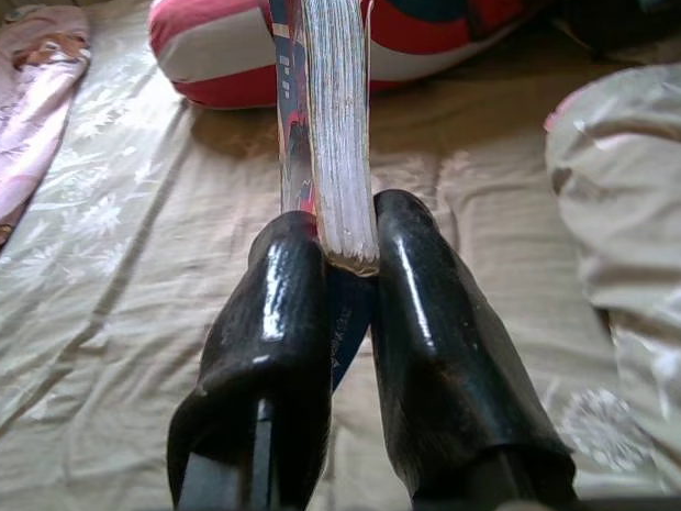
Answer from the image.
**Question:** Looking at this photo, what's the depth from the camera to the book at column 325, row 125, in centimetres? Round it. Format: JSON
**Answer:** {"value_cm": 8}

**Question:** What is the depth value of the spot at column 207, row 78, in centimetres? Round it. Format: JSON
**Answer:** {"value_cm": 69}

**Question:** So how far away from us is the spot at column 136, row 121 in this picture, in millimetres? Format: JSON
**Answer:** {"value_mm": 832}

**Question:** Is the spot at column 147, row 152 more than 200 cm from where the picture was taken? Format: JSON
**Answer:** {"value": false}

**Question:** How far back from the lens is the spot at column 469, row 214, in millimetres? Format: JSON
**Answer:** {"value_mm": 527}

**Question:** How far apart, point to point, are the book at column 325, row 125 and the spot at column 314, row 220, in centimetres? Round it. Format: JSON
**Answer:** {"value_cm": 2}

